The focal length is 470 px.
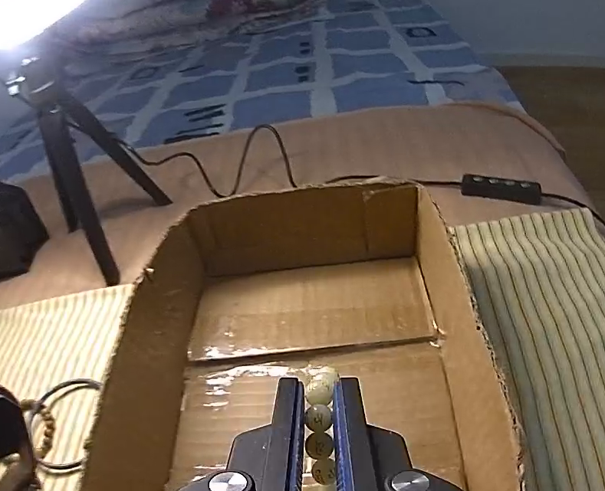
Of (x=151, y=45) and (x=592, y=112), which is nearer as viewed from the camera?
(x=151, y=45)

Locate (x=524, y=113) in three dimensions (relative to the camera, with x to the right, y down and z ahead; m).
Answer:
(0.255, -0.156, 0.491)

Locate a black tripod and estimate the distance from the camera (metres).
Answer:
[83, 206], 0.369 metres

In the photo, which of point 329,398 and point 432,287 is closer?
point 329,398

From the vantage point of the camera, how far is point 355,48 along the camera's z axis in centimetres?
82.1

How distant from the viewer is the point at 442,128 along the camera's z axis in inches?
19.23

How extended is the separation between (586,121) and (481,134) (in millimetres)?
920

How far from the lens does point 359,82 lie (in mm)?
663

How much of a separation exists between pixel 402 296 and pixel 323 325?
54 millimetres

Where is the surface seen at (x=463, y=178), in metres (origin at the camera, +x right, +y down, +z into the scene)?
(0.138, -0.058, 0.387)

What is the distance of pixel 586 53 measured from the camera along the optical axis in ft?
4.68

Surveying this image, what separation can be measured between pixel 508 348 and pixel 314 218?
15.0 cm

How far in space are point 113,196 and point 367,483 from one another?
0.49m

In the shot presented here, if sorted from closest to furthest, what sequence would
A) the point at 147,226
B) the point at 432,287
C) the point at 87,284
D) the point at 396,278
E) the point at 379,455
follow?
the point at 379,455 < the point at 432,287 < the point at 396,278 < the point at 87,284 < the point at 147,226

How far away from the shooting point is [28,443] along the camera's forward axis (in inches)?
4.60

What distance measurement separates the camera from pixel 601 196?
862mm

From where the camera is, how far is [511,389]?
0.23m

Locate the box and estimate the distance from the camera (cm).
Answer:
(475, 340), 20.3 cm

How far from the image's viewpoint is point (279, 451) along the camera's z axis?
0.09 metres

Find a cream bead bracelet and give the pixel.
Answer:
(320, 428)
